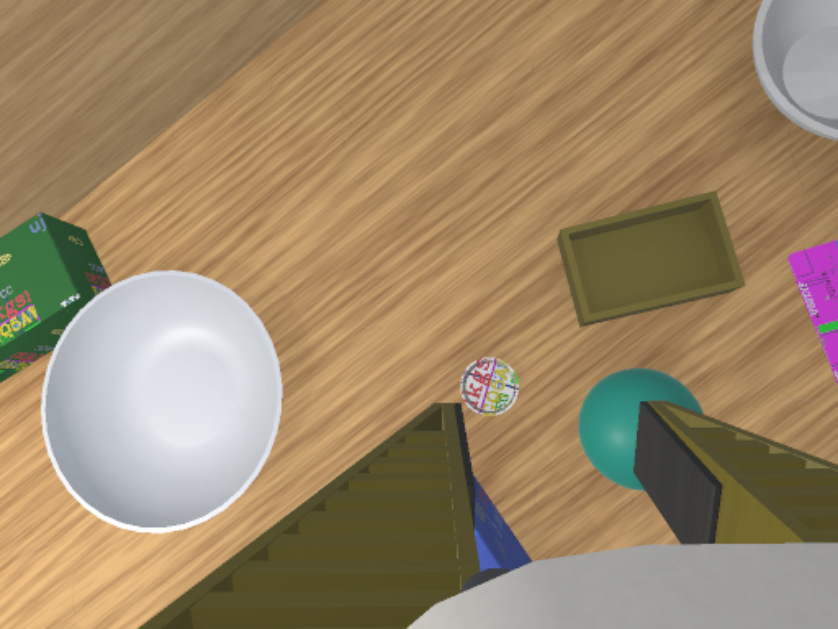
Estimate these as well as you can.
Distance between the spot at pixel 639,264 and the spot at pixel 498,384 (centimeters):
11.5 cm
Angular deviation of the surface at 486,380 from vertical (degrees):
90°
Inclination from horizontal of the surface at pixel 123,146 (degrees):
90°
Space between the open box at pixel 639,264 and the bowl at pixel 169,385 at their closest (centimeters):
18.3 cm
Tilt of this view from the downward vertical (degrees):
11°
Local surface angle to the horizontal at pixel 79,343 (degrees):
62°
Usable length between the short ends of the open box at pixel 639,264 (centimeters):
8.4 cm
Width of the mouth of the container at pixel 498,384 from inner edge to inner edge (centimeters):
3.3 cm
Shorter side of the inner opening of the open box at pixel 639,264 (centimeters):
5.0 cm
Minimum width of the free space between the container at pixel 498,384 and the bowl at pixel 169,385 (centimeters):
10.8 cm
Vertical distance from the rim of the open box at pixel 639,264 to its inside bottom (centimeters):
2.1 cm
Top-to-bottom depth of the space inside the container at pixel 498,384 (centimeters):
1.1 cm
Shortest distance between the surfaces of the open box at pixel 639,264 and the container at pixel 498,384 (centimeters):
5.0 cm
